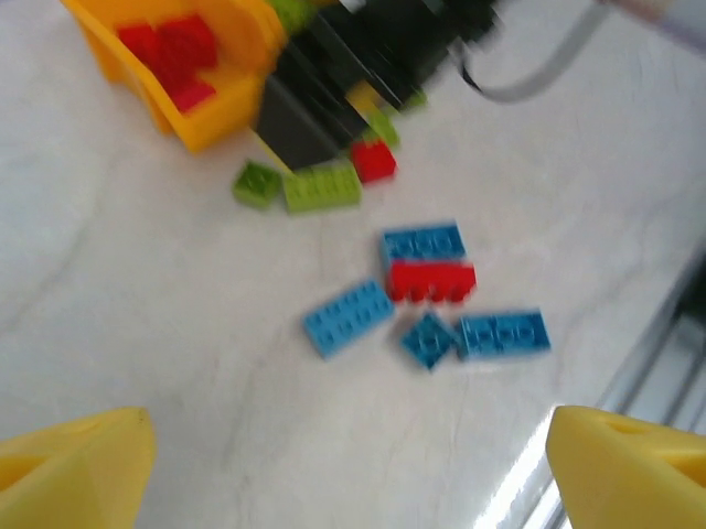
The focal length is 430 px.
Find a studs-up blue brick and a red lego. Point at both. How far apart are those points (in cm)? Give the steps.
Studs-up blue brick: at (351, 314), depth ≈ 31.7 cm
Red lego: at (415, 281), depth ≈ 31.9 cm
Difference across the image ≈ 5.3 cm
Depth difference = 31.9 - 31.7 = 0.2 cm
Distance = sqrt(difference across the image^2 + depth difference^2) = sqrt(5.3^2 + 0.2^2) = 5.3 cm
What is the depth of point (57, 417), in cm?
28.8
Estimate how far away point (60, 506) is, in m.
0.064
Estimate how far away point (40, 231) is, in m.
0.347
